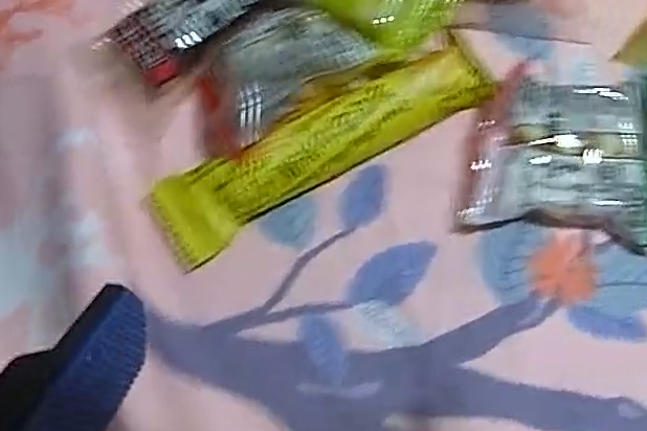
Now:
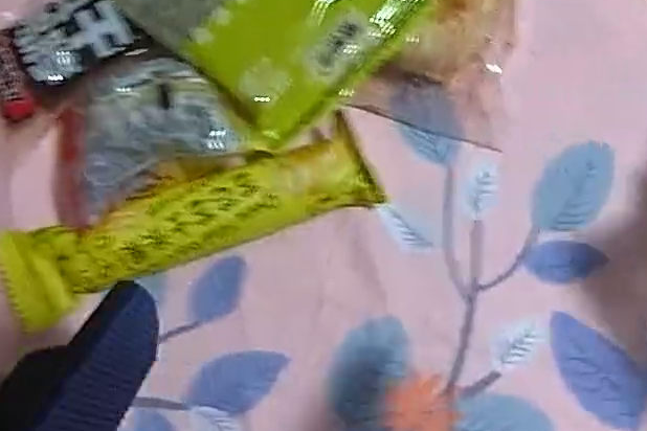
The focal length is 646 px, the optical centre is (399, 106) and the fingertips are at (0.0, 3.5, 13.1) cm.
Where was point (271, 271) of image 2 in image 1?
[409, 171]
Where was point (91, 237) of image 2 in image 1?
[248, 161]
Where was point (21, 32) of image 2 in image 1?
[153, 10]
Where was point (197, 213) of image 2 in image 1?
[340, 125]
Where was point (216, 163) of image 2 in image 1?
[352, 77]
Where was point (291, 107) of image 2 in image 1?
[407, 22]
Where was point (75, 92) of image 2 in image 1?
[211, 51]
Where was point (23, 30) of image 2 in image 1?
[154, 8]
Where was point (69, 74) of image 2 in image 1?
[204, 36]
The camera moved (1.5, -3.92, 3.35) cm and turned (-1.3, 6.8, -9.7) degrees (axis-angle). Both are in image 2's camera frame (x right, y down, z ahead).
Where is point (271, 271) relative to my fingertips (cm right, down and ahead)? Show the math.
Match in image 1: (409, 171)
Lens distortion: small
Without the rotation = (409, 171) rotated by (1.3, -6.8, 9.7) degrees = (323, 151)
Disparity in y = 151 − 271 = -120 px
Pixels from centre = 151 − 106 = 45 px
Depth = (focal length × move down − pixels from centre × move ahead) / disparity = (646 × (-3.92) − 45 × 3.35) / (-120) = (-2532.32 − 150.75) / (-120) = -2683.07 / (-120) = 22.4 cm
Right of the camera ≈ -4.6 cm
Down from the camera ≈ 5.9 cm
Offset = (right, down, depth) − fingertips = (-4.6, 5.9, 22.4) − (0.0, 3.5, 13.1) = (-4.6, 2.4, 9.3) cm
Between the fingers? no
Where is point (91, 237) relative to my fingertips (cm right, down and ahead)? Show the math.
Match in image 1: (248, 161)
Lens distortion: too large to triangulate
Estimated depth ≈ 18.7 cm
Right of the camera ≈ -9.9 cm
Down from the camera ≈ 4.2 cm
Offset = (right, down, depth) − fingertips = (-9.9, 4.2, 18.7) − (0.0, 3.5, 13.1) = (-9.9, 0.7, 5.6) cm
Between the fingers? no
